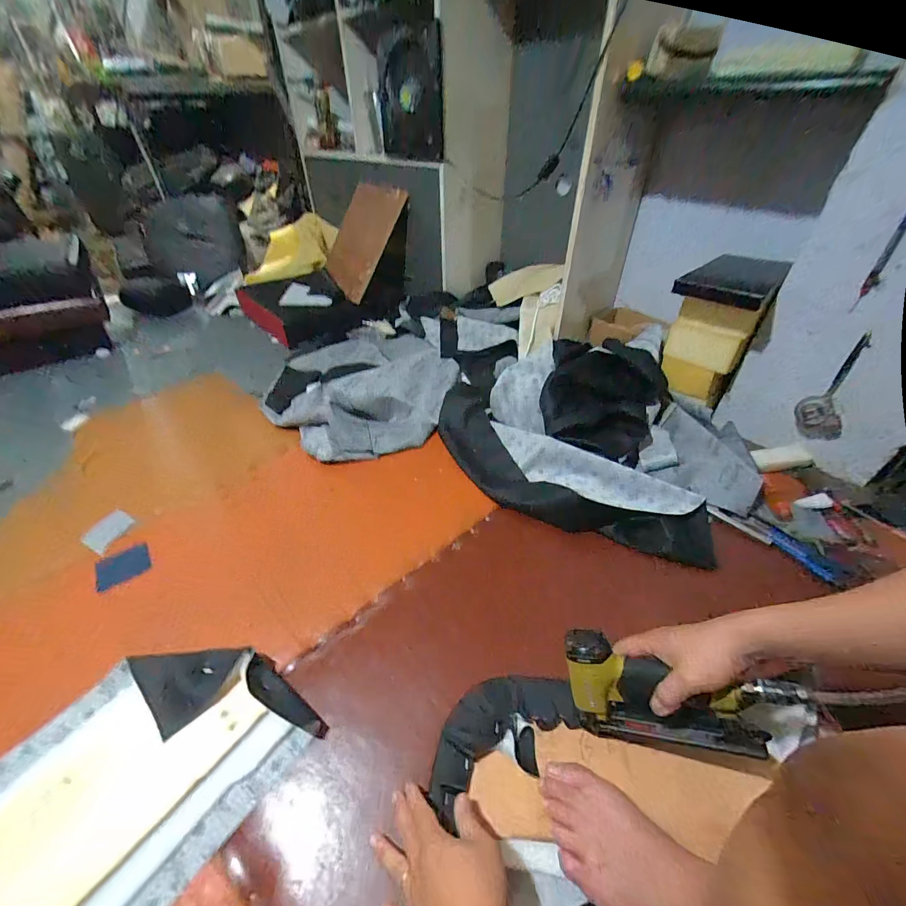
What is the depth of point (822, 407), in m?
0.788
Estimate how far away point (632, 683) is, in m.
0.425
